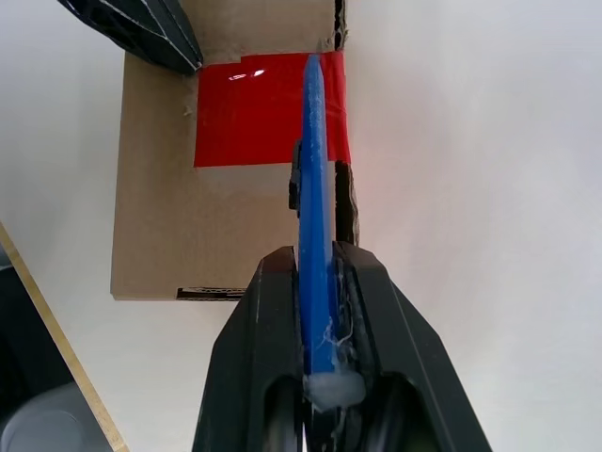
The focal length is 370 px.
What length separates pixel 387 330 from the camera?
6.2 centimetres

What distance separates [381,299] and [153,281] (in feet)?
0.305

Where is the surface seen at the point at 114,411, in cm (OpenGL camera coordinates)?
(-10.6, -10.9, -21.6)

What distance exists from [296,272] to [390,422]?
0.031 meters

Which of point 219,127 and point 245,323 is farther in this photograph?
point 219,127

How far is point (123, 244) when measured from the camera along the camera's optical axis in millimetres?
134

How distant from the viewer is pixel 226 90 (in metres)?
0.144

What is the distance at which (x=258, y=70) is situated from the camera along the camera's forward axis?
0.145m

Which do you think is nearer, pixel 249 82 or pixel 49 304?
pixel 249 82

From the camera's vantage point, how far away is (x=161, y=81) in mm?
146

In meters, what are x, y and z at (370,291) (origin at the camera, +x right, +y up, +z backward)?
(0.014, -0.012, -0.067)

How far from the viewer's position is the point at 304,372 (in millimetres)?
61

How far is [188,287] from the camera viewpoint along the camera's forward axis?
0.433 ft

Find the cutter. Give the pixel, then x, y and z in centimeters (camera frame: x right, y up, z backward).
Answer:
(314, 179), at (0.4, 1.0, -8.3)

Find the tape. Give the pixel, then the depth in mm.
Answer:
(244, 113), 139 mm

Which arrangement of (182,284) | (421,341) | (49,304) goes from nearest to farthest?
(421,341) → (182,284) → (49,304)

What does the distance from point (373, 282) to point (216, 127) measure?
0.096m

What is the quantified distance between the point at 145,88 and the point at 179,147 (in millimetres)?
28

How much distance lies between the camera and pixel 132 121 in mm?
144
